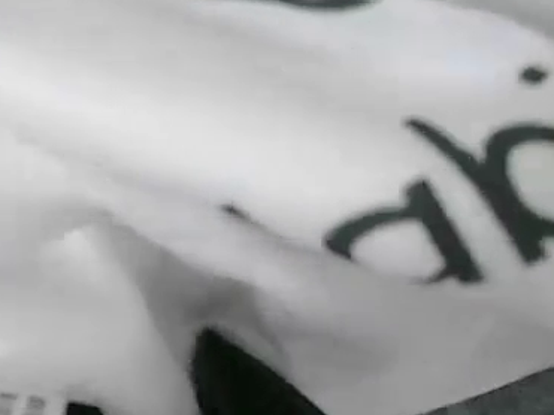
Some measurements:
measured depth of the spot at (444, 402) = 4.8 in
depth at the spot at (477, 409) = 4.9 in
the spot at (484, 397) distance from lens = 4.8 in
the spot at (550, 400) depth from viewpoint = 4.8 in
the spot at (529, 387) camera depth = 4.8 in
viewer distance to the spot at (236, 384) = 4.3 in
